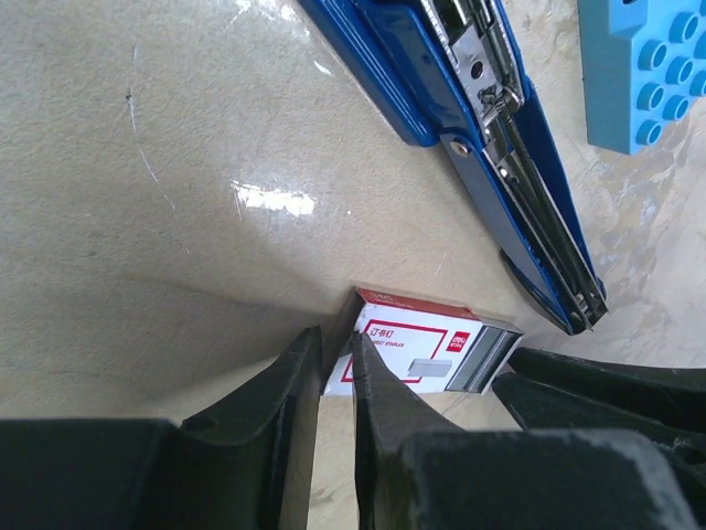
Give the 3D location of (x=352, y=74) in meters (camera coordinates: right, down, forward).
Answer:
(-0.002, -0.052, 0.114)

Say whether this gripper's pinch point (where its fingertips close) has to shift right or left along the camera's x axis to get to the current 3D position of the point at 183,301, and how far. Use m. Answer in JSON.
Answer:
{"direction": "left", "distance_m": 0.041}

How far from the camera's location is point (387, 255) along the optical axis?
15.3 cm

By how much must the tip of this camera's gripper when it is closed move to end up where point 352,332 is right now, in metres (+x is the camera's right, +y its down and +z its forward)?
(0.006, -0.002, -0.001)

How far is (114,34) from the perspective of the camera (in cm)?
8.5

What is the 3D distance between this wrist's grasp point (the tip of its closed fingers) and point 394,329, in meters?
0.022

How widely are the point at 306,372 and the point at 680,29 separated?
16.5 cm

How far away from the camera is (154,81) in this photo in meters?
0.092

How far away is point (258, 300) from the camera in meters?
0.133

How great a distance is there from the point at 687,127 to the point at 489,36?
189 millimetres

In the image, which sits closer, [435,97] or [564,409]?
[435,97]

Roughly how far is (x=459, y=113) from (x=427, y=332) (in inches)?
3.50

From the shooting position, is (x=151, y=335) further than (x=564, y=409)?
No

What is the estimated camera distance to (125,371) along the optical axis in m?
0.120

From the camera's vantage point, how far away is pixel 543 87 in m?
0.154

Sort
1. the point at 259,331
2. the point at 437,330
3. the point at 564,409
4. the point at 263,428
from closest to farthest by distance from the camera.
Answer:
the point at 263,428
the point at 259,331
the point at 437,330
the point at 564,409

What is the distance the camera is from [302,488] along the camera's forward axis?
0.324 ft

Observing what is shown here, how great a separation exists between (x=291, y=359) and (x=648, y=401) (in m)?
0.177

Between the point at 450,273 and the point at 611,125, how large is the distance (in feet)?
0.280

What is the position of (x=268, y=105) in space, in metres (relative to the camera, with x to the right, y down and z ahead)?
(-0.023, -0.041, 0.107)

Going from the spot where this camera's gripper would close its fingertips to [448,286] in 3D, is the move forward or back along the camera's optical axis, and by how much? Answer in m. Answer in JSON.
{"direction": "forward", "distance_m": 0.031}

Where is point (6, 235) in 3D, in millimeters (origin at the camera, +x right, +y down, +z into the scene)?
(-76, -7, 91)

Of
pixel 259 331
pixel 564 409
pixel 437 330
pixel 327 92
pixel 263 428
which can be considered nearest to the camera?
pixel 263 428

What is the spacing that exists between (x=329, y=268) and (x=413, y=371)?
0.205 ft

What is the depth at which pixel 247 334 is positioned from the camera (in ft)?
0.449

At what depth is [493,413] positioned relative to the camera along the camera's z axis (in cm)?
26.3

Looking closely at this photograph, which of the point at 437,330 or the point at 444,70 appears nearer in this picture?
the point at 444,70
